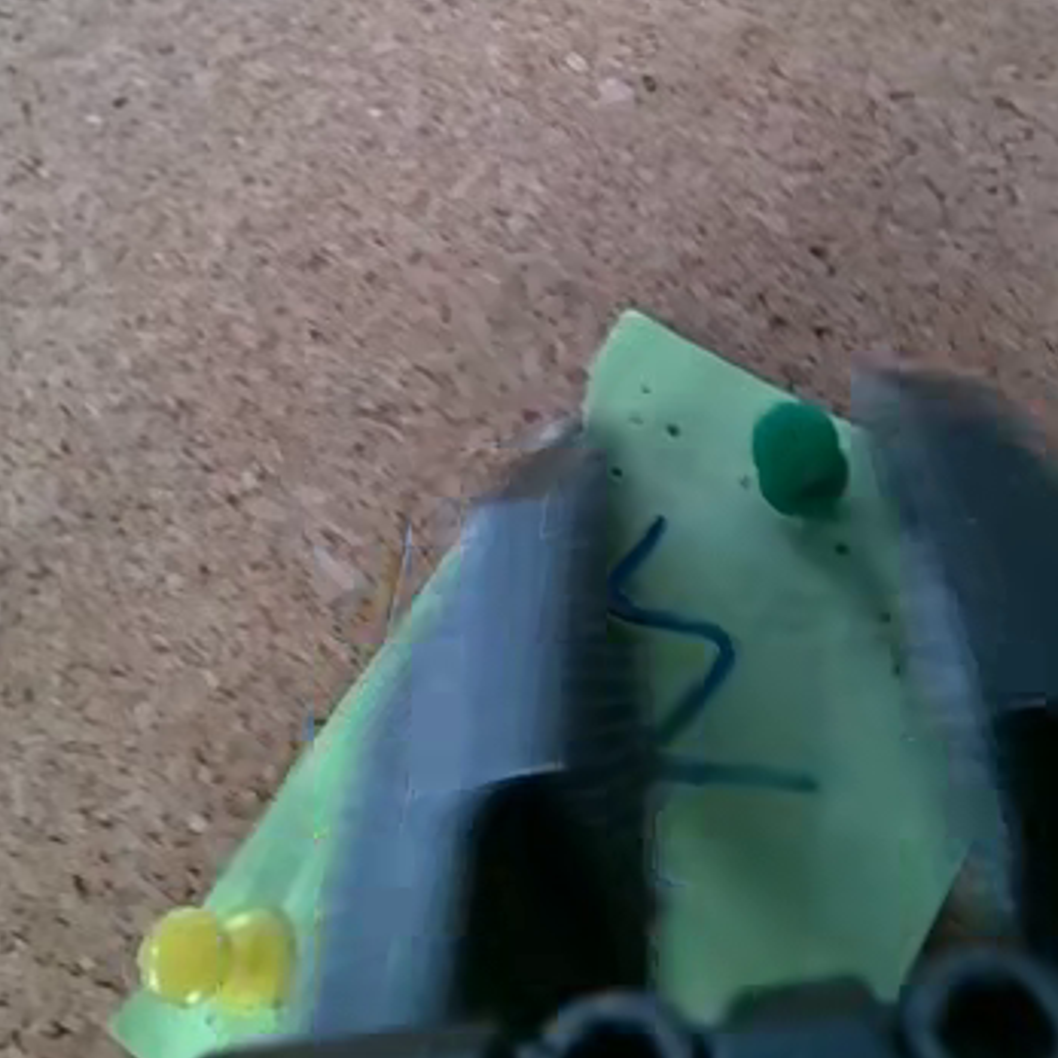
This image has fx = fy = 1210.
Is it false that the yellow pushpin @ (218, 961) sits right of the photo's centre?

Yes

Suppose the green pushpin @ (794, 443) stays put and the yellow pushpin @ (218, 961) is blown toward it. Would the yellow pushpin @ (218, 961) drift to the right in the photo?

Yes

In a list sorted by increasing x-coordinate, would an object exactly at the image centre come after or before the green pushpin @ (794, 443)?

Before

